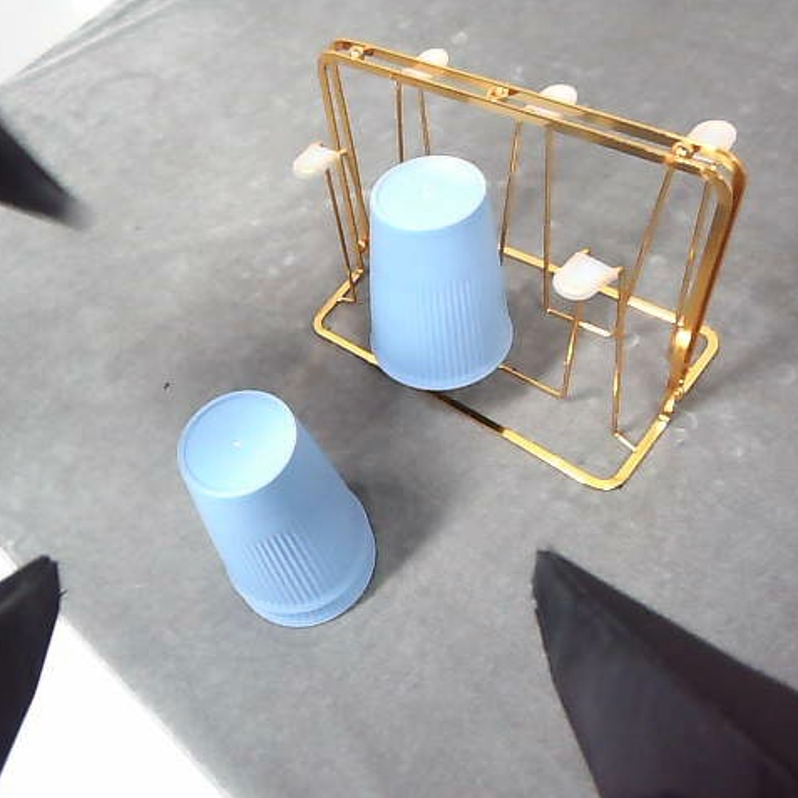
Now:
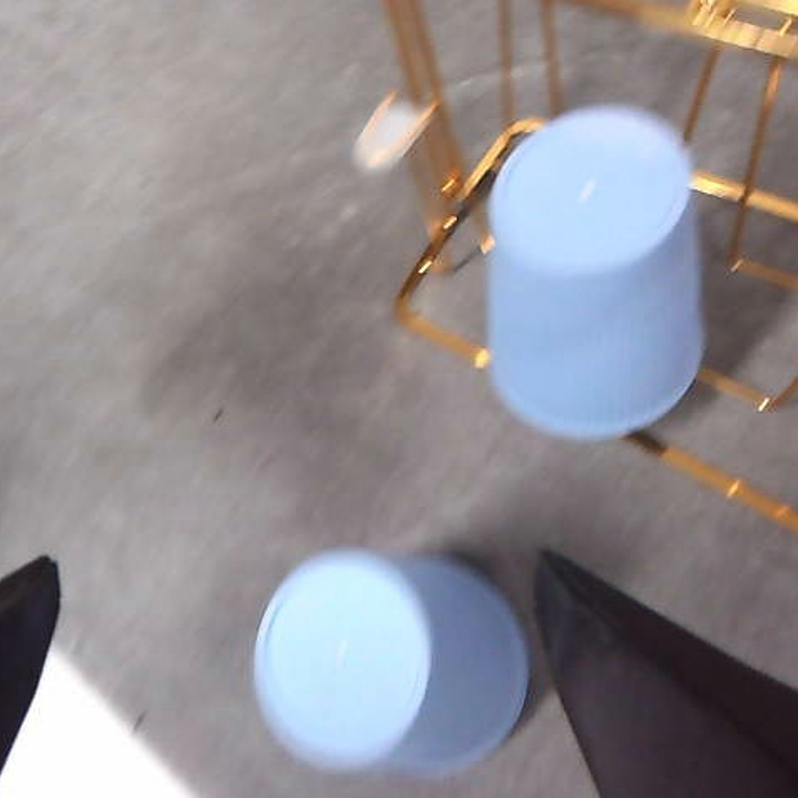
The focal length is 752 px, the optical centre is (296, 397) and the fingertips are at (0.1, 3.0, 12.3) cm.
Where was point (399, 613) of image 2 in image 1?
[282, 413]
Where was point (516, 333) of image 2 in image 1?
[385, 294]
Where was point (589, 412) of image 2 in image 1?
[428, 368]
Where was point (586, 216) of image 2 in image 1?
[425, 202]
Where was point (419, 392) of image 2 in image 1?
[322, 378]
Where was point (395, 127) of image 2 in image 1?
[318, 157]
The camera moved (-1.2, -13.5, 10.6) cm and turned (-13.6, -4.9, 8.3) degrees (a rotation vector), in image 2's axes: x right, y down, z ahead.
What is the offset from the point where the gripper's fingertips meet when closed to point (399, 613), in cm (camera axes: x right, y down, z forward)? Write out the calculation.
Same point in image 1: (282, 413)
Lens distortion: small
With the camera's turn undone = (282, 413) rotated by (13.6, 4.9, -8.3) degrees = (336, 229)
Parallax in y = 229 - 613 = -384 px
Pixels from centre = 229 - 397 = -168 px
Depth = (focal length · move down - pixels from centre · move ahead) / parallax = (752 · (-13.5) - (-168) · 10.6) / (-384) = (-10152 - (-1780.8)) / (-384) = -8371.2 / (-384) = 21.8 cm
Right of the camera = (x - centre x) · depth / focal length = (399 - 296) · 21.8 / 752 = 3.0 cm
Down from the camera = (y - centre y) · depth / focal length = (613 - 397) · 21.8 / 752 = 6.3 cm
From the fingertips = (right, down, depth) - fingertips = (3.0, 6.3, 21.8) - (0.1, 3.0, 12.3) = (2.9, 3.3, 9.5) cm
Would closing now pinch that exact spot? no
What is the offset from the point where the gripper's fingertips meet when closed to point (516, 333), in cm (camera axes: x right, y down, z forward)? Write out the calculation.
Same point in image 1: (385, 294)
Lens distortion: small
With the camera's turn undone = (385, 294) rotated by (13.6, 4.9, -8.3) degrees = (428, 82)
Parallax in y = 82 - 333 = -251 px
Pixels from centre = 82 - 397 = -315 px
Depth = (focal length · move down - pixels from centre · move ahead) / parallax = (752 · (-13.5) - (-315) · 10.6) / (-251) = (-10152 - (-3339)) / (-251) = -6813 / (-251) = 27.1 cm
Right of the camera = (x - centre x) · depth / focal length = (516 - 296) · 27.1 / 752 = 7.9 cm
Down from the camera = (y - centre y) · depth / focal length = (333 - 397) · 27.1 / 752 = -2.3 cm
From the fingertips = (right, down, depth) - fingertips = (7.9, -2.3, 27.1) - (0.1, 3.0, 12.3) = (7.8, -5.3, 14.8) cm
Would closing now pinch that exact spot? no
